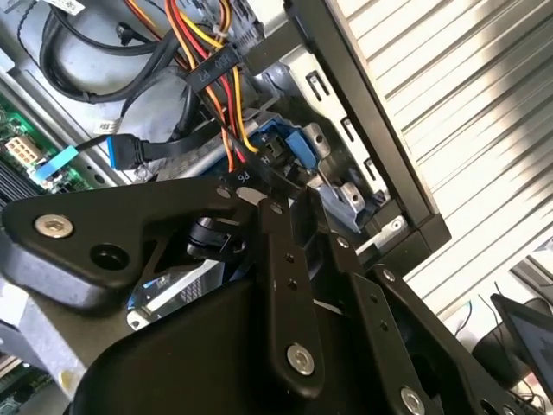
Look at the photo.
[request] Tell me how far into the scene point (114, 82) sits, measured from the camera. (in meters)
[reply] 0.265 meters.
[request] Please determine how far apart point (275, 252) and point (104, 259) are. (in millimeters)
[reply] 41 millimeters.
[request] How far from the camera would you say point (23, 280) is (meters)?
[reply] 0.063 meters.
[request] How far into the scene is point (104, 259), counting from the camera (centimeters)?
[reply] 6.9 centimeters.
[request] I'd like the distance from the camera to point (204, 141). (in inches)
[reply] 7.9 inches.
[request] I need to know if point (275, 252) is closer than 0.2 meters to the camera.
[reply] Yes.
